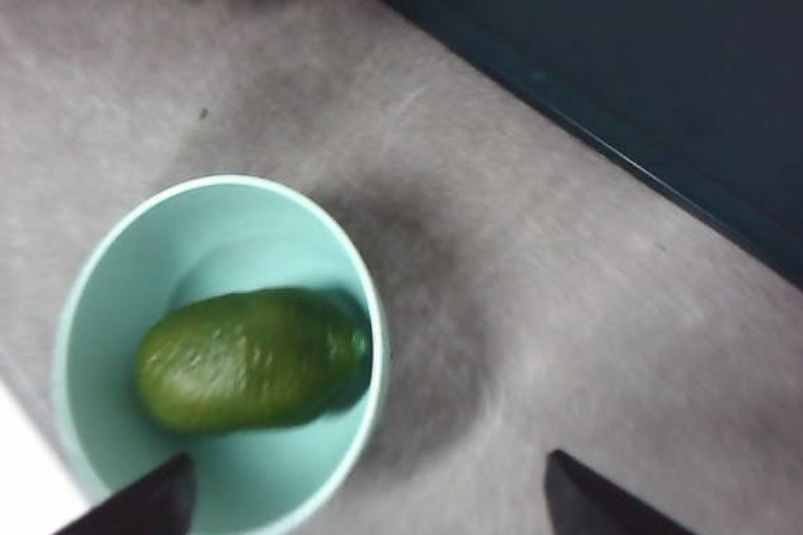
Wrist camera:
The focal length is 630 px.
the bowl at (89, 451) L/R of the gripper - left
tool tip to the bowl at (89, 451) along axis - 7.9 cm
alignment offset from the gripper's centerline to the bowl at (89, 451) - left: 9.4 cm, down: 4.6 cm
